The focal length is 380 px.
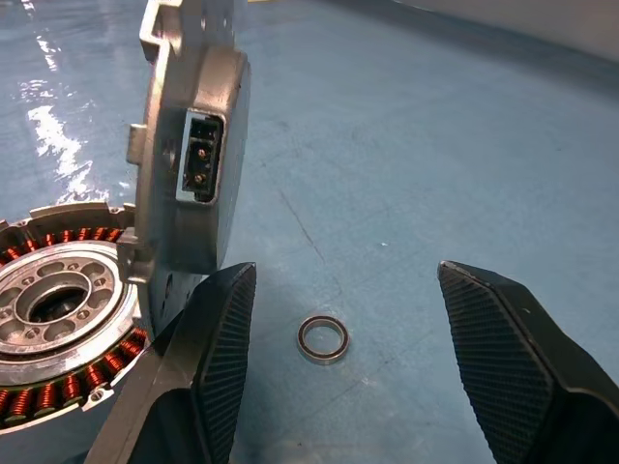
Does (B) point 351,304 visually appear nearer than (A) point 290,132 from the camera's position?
Yes

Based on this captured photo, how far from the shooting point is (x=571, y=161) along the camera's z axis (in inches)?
10.60

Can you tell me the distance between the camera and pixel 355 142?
0.918 ft

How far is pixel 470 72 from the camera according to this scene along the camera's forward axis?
1.322 ft

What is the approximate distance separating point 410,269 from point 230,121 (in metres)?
0.128

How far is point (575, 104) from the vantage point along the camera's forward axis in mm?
347

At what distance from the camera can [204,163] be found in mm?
80

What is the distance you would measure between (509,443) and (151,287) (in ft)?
0.238

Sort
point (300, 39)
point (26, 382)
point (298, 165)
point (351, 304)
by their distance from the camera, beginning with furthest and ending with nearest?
point (300, 39), point (298, 165), point (351, 304), point (26, 382)

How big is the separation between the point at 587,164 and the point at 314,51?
0.975 feet

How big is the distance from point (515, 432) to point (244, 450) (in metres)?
0.084

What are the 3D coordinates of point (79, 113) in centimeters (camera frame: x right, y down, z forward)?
(-17.5, -9.2, 29.4)

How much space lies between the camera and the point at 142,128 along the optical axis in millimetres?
69

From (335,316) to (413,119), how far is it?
0.212 metres

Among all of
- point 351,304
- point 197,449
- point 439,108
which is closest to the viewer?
point 197,449

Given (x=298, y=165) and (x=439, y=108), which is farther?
(x=439, y=108)

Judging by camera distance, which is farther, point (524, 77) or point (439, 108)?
point (524, 77)

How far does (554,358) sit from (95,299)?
132 mm

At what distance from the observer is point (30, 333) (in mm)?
118

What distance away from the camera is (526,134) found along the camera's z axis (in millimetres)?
299

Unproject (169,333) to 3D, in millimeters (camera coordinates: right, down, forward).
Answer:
(-25, 19, 71)

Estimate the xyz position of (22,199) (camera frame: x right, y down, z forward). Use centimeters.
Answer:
(-15.9, -1.9, 21.2)

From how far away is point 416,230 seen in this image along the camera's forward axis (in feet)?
0.673
